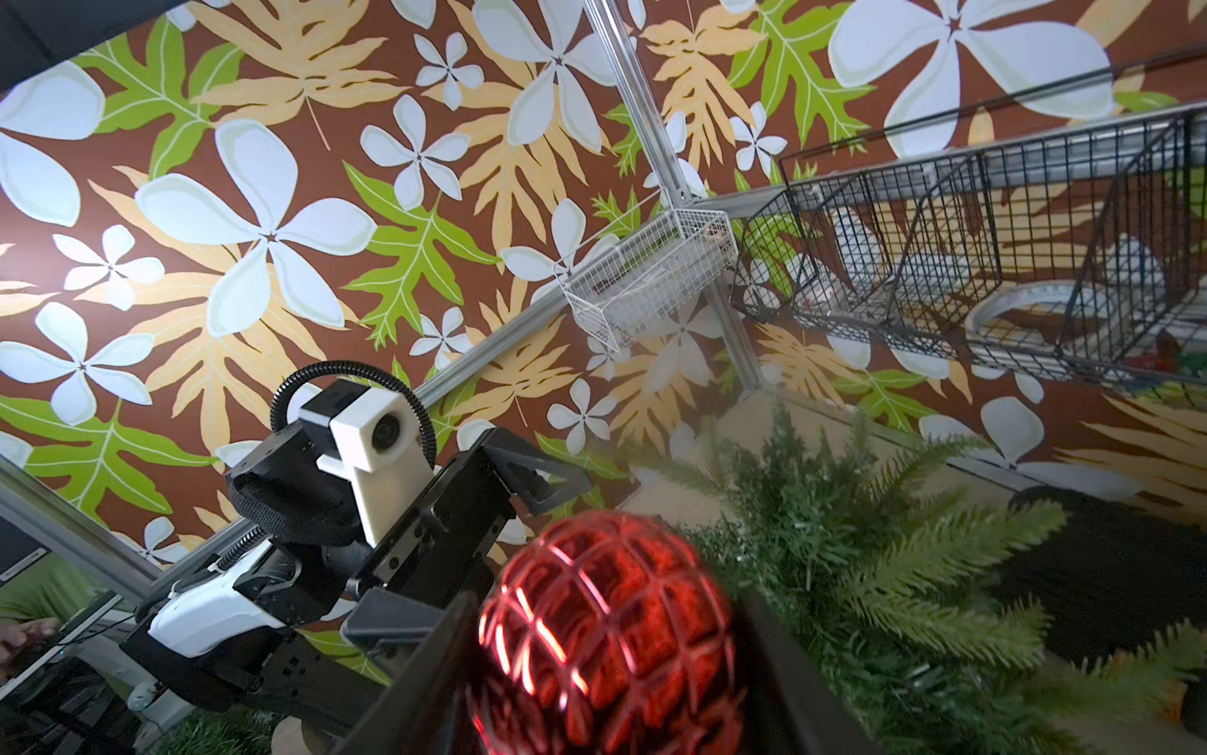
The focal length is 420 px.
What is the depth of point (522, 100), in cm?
67.8
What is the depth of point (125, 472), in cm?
58.0
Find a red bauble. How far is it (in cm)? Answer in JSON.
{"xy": [605, 664], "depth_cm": 6.6}
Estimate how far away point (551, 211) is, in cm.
73.2
